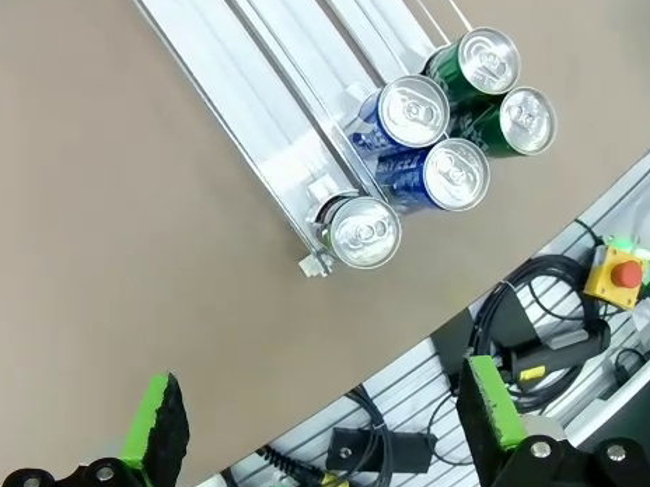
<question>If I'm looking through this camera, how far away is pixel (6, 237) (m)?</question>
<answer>approx. 0.435 m</answer>
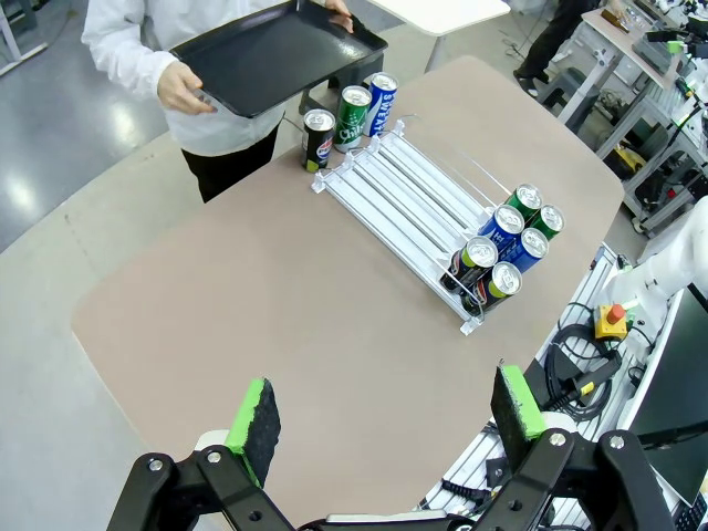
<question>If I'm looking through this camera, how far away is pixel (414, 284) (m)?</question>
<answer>approx. 0.677 m</answer>
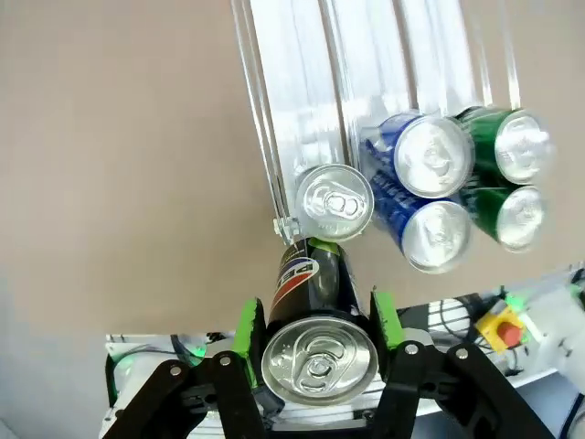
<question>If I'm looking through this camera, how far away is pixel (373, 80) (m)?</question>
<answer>approx. 0.298 m</answer>
